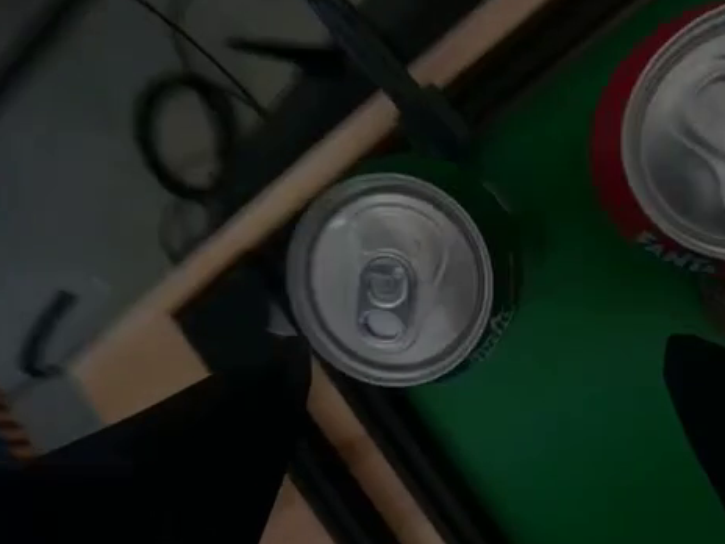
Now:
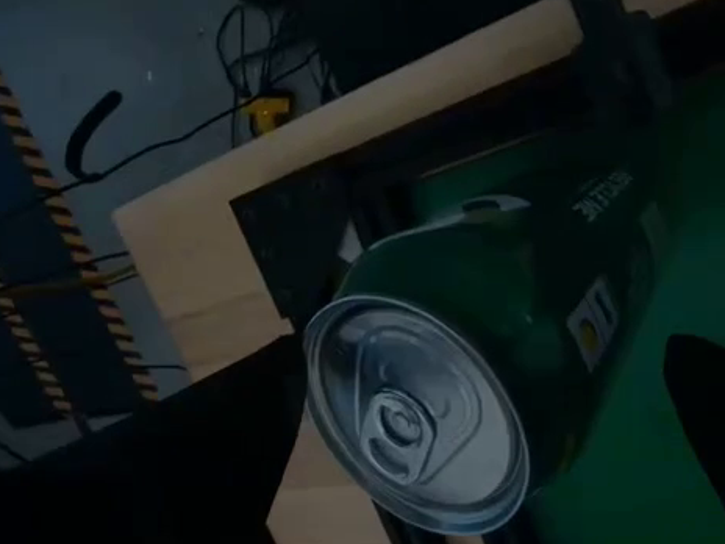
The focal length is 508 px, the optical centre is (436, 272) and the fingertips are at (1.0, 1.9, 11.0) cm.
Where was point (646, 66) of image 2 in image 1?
[444, 117]
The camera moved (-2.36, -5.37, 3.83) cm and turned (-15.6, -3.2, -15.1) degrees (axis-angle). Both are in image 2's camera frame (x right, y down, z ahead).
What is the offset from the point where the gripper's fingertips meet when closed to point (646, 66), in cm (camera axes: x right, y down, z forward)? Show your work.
Match in image 1: (444, 117)
Lens distortion: small
With the camera's turn undone = (444, 117) rotated by (15.6, 3.2, 15.1) degrees = (541, -39)
Shift in x = 541 - 646 = -105 px
Pixels from centre = 541 - 436 = 105 px
Depth = (focal length * move right - pixels from centre * move ahead) / shift = (508 * (-2.36) - 105 * 3.83) / (-105) = (-1198.88 - 402.15) / (-105) = -1601.03 / (-105) = 15.2 cm
Right of the camera = (x - centre x) * depth / focal length = (646 - 436) * 15.2 / 508 = 6.3 cm
Down from the camera = (y - centre y) * depth / focal length = (66 - 272) * 15.2 / 508 = -6.2 cm
From the fingertips = (right, down, depth) - fingertips = (6.3, -6.2, 15.2) - (1.0, 1.9, 11.0) = (5.3, -8.1, 4.2) cm
Between the fingers? no
